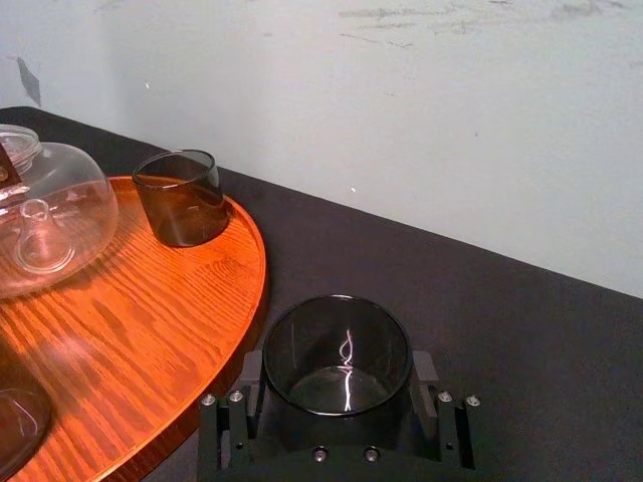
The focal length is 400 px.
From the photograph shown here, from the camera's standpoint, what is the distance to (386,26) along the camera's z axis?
0.957 feet

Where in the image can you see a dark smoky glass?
(337,351)

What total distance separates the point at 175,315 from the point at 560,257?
0.953 ft

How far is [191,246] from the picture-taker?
1.108 feet

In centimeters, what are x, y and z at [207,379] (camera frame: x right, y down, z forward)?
(-6.5, 7.4, 22.1)

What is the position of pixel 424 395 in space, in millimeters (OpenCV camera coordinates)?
(40, 59, 158)

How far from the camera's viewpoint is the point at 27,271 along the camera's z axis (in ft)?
0.903

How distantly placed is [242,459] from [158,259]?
0.228m

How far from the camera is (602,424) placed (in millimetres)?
206

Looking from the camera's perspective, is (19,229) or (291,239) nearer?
(19,229)

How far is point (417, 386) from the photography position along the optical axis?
163 mm

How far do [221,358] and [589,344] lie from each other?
23.0 cm

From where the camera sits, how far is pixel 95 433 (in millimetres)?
208

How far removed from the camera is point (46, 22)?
21.55 inches

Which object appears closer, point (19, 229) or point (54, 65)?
point (19, 229)

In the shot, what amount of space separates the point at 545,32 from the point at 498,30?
0.090 ft

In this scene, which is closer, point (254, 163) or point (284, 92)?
point (284, 92)

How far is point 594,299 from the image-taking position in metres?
0.277
